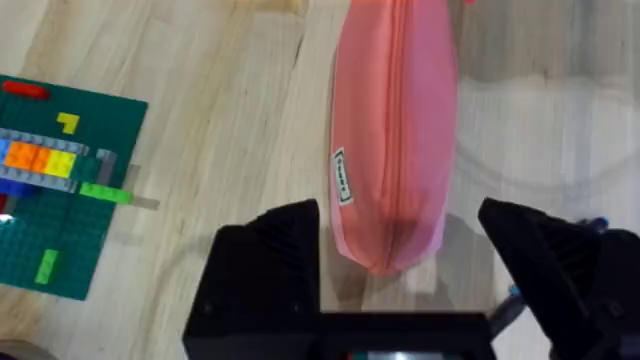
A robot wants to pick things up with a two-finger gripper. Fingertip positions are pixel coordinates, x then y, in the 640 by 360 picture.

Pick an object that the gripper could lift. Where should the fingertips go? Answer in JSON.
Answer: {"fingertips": [[35, 262], [73, 272]]}

